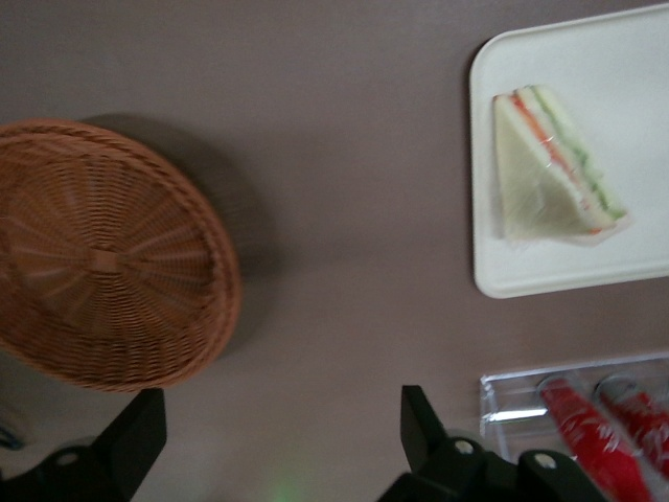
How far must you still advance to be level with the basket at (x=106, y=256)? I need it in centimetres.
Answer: 26.8 cm
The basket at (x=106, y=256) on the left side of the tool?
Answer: yes
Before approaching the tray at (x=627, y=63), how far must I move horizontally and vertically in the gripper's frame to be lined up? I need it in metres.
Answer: 0.274 m right, 0.190 m up
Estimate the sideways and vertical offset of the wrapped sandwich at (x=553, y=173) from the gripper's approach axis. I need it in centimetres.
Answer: 22.5 cm right, 9.4 cm up
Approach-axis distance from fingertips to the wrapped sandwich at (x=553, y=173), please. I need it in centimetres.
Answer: 24.8 cm
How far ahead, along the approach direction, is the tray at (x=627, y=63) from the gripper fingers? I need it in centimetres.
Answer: 23.2 cm
